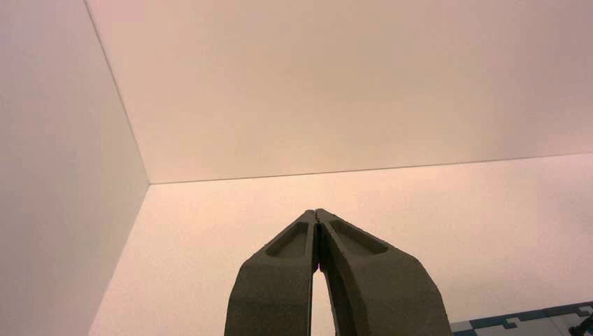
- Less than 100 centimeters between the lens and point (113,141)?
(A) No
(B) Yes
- B
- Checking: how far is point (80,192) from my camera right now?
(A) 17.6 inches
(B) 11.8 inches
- A
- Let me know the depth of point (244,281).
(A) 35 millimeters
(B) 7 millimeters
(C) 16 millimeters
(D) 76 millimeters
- D
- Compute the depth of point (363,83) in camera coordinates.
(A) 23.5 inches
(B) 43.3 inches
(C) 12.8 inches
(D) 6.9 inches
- A
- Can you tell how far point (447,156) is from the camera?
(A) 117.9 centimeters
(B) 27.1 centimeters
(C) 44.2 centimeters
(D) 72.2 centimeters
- D
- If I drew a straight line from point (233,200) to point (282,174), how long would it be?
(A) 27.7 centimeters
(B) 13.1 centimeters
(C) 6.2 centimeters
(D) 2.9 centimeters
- B
